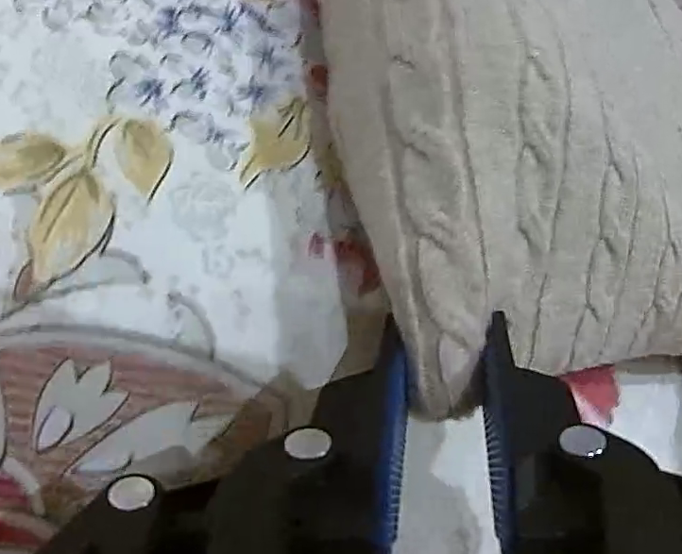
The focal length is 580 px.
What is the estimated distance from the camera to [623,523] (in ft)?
0.20

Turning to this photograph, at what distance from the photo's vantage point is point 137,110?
11.5cm

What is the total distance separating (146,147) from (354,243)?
0.06m

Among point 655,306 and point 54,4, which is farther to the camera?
point 655,306

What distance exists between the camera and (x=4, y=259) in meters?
0.09

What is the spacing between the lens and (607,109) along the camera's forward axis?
15.1 centimetres

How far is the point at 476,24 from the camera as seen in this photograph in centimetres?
12.3

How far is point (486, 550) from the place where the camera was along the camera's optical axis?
14.7 centimetres

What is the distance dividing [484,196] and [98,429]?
3.59 inches

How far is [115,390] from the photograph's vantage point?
9.8cm

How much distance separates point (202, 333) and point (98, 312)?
22mm

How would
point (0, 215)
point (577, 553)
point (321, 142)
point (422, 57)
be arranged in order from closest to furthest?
point (577, 553) → point (0, 215) → point (422, 57) → point (321, 142)

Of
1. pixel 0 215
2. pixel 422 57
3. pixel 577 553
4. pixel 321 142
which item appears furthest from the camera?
pixel 321 142

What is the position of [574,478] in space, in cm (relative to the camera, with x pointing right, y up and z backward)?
(3.1, -2.9, -7.3)

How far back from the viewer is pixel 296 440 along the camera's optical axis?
8.4 cm

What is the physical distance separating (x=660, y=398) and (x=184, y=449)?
22.1 cm

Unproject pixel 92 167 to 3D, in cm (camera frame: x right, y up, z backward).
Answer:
(-4.9, 1.9, -10.5)

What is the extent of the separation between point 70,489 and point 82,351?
0.02 metres

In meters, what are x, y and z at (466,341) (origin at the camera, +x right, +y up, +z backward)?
(0.025, -0.013, -0.116)

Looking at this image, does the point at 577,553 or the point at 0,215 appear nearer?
the point at 577,553

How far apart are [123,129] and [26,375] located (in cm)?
5.3

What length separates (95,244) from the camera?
0.334 ft
